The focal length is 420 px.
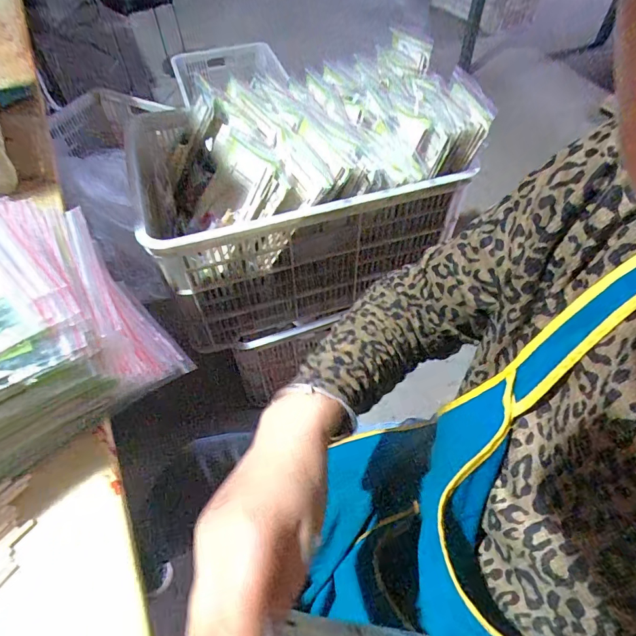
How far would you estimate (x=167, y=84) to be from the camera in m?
2.305

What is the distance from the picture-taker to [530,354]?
26.2 cm

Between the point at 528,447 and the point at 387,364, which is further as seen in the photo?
the point at 387,364

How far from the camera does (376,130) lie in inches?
30.52

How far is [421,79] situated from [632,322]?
0.777 m

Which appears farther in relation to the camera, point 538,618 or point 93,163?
point 93,163

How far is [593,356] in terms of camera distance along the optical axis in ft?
0.718

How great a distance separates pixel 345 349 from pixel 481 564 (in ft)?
0.608

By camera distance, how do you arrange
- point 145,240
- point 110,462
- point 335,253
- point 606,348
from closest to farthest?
1. point 606,348
2. point 110,462
3. point 145,240
4. point 335,253

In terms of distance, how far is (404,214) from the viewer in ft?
2.531

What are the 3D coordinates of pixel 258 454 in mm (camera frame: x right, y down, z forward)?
(-41, 94, 285)

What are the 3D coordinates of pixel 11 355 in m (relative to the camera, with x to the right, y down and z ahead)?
(-0.200, 0.025, 0.272)

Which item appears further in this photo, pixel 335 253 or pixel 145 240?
pixel 335 253

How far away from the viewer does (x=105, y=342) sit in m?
0.310

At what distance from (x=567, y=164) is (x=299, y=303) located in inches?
26.04

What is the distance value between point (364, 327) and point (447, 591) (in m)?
0.215

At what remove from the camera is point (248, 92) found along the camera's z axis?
0.832m

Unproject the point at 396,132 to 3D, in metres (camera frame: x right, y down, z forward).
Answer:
(0.142, -0.338, 0.757)

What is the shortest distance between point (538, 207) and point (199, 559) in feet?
0.942

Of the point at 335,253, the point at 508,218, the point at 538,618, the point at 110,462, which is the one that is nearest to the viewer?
the point at 538,618

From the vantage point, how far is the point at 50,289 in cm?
28.8

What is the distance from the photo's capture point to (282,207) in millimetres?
694

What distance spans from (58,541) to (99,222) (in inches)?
40.30
